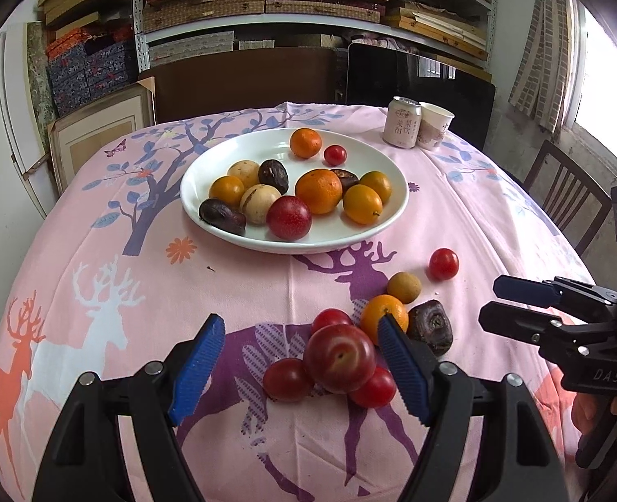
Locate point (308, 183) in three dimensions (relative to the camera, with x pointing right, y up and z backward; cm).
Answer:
(0.0, 6.4, -23.2)

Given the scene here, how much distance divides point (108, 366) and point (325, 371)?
170 millimetres

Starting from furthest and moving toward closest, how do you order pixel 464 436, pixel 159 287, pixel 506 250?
1. pixel 506 250
2. pixel 159 287
3. pixel 464 436

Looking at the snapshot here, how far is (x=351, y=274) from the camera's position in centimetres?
21.6

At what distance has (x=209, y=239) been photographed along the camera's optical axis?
233 millimetres

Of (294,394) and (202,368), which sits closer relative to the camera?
(202,368)

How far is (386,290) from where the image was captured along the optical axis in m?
0.206

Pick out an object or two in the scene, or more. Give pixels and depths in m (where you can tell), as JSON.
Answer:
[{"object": "white plate", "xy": [249, 239]}, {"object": "paper cup", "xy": [434, 125], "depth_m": 0.382}, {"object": "red plum", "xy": [339, 359], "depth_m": 0.119}, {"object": "dark passion fruit", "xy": [433, 324], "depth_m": 0.164}, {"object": "drink can", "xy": [402, 121], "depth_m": 0.380}, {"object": "longan", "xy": [404, 287], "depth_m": 0.184}]

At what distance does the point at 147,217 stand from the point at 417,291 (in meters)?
0.295

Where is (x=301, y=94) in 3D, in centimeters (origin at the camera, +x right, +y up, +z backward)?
(-2.5, 70.6, -97.8)

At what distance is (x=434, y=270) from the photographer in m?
0.211

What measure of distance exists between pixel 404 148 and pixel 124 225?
468 mm

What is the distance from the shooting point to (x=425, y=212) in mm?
286

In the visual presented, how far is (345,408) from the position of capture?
0.141 m

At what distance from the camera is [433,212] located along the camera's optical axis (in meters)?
0.288

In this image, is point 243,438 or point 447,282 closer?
point 243,438

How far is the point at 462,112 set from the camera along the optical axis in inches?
41.01

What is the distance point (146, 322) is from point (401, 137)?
0.463 m
